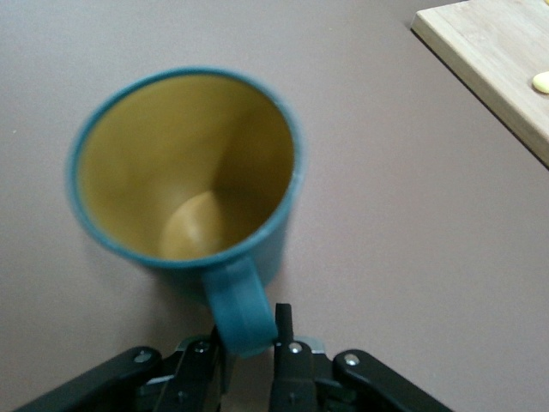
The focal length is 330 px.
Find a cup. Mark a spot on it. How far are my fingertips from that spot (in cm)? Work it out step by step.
Where the fingertips would meet: pixel (256, 335), depth ≈ 16.4 cm
Cup: pixel (185, 165), depth ≈ 17.1 cm
Ahead = object depth - fingertip depth = 17.1 - 16.4 = 0.7 cm
Right of the fingertips ≈ -3.7 cm
Down from the fingertips ≈ -8.5 cm
Distance = sqrt(ahead^2 + right^2 + down^2) = sqrt(0.7^2 + (-3.7)^2 + (-8.5)^2) = 9.3 cm
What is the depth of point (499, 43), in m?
0.314
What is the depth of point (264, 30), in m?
0.317
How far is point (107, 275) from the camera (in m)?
0.192
